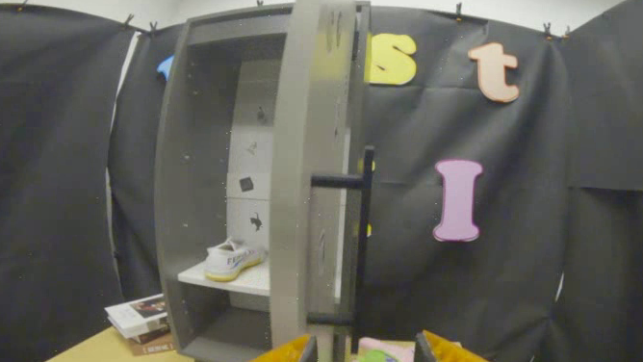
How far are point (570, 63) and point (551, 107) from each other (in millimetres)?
233

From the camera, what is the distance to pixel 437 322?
0.94m

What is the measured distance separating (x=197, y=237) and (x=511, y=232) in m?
0.95

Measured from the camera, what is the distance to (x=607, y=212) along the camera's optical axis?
61.0 cm

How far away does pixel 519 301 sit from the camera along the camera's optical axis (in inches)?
33.70

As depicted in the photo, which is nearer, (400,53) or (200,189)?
(200,189)

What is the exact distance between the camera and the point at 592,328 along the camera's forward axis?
56.8cm

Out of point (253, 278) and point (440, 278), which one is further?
point (440, 278)

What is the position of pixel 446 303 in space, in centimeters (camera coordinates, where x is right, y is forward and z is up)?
(42.9, 93.7, -48.6)

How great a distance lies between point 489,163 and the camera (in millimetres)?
901

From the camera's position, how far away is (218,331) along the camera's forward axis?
0.65 m

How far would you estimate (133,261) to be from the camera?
1058 mm

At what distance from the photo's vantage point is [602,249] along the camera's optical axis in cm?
61.5

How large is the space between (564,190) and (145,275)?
5.286 feet

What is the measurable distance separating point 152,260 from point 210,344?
604 millimetres

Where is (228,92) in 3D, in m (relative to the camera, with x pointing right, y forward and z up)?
(-0.240, 0.739, 0.261)

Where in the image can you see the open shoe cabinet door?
[300,183]

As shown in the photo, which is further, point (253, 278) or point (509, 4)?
point (509, 4)
